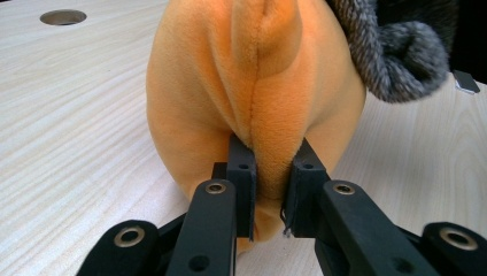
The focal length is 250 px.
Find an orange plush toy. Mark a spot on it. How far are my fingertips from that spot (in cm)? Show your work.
Where the fingertips would meet: pixel (264, 154), depth ~ 11.4 cm
Orange plush toy: pixel (254, 77), depth ~ 7.3 cm
Forward = object depth - fingertip depth = 7.3 - 11.4 = -4.1 cm
Right of the fingertips ~ -0.6 cm
Down from the fingertips ~ -2.5 cm
Straight-line distance = sqrt(forward**2 + right**2 + down**2) = sqrt((-4.1)**2 + (-0.6)**2 + (-2.5)**2) = 4.8 cm
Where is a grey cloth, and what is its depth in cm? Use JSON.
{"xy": [400, 31], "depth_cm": 11.8}
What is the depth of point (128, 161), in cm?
17.3
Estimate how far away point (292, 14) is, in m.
0.066
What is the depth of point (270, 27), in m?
0.064
